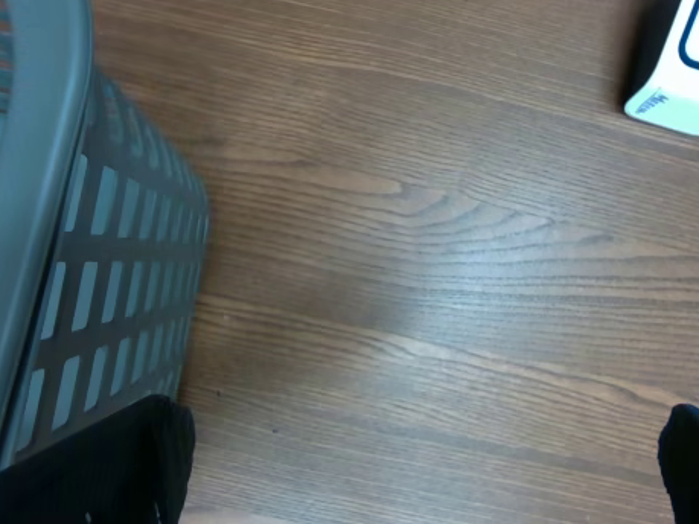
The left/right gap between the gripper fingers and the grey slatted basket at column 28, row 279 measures 107 mm left.
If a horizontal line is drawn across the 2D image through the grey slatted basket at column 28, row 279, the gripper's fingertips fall below it.
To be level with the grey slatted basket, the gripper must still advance 46 mm.
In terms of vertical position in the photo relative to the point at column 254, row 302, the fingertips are further down.
